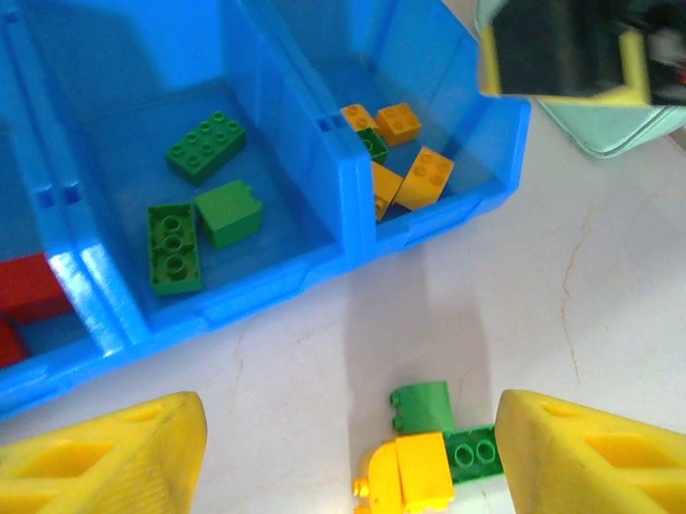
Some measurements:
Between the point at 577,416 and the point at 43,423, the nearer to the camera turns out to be the point at 577,416.
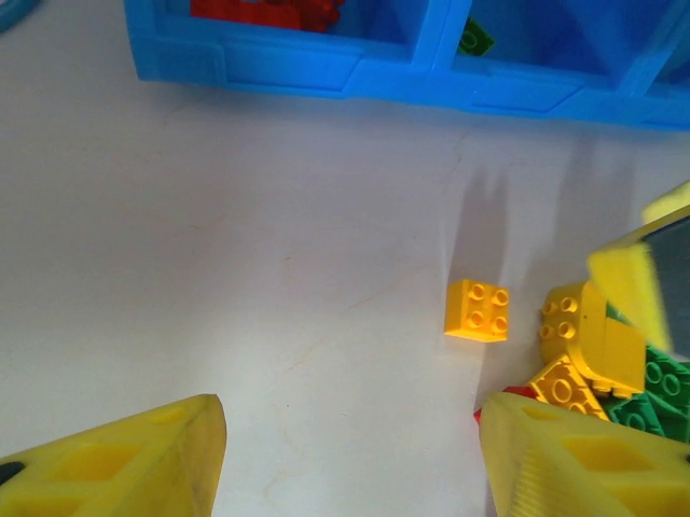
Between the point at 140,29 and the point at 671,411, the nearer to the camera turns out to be the point at 140,29.
